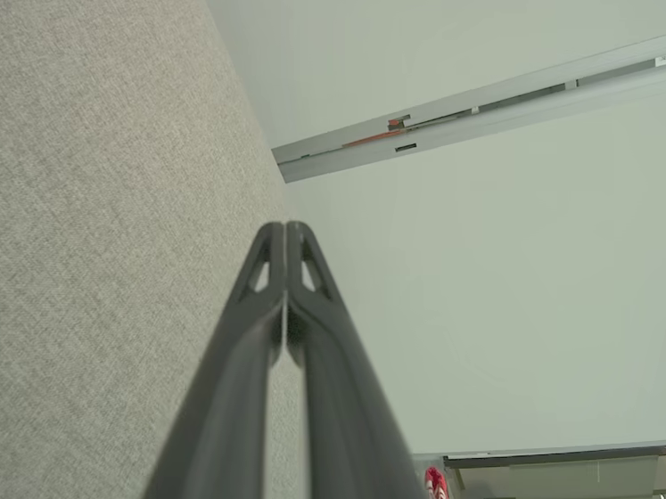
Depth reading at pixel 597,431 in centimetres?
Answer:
About 116.6 cm.
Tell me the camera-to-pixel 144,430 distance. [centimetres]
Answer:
About 19.8 cm.
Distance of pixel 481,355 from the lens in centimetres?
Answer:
About 103.6 cm.
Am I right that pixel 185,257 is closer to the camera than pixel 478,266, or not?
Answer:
Yes.
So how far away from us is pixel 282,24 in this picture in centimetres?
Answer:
About 62.2 cm.
